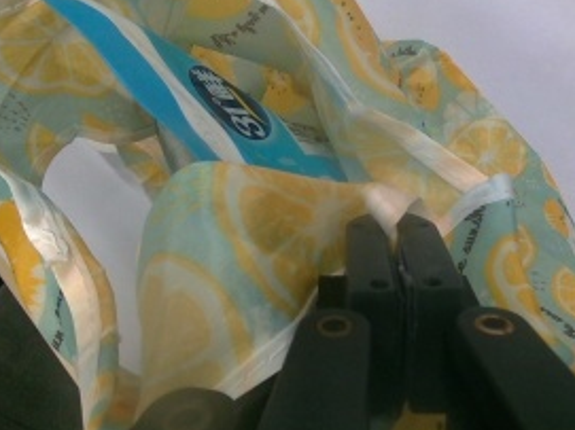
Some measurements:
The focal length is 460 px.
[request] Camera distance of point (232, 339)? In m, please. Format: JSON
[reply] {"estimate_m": 0.090}
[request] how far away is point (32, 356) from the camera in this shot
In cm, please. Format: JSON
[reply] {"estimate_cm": 50.9}
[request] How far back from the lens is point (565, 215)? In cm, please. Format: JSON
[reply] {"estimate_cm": 24.0}
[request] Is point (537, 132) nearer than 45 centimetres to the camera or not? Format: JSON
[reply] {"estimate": true}
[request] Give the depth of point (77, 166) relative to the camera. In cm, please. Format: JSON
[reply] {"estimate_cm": 40.1}
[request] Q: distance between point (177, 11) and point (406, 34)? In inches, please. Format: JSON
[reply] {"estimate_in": 9.8}
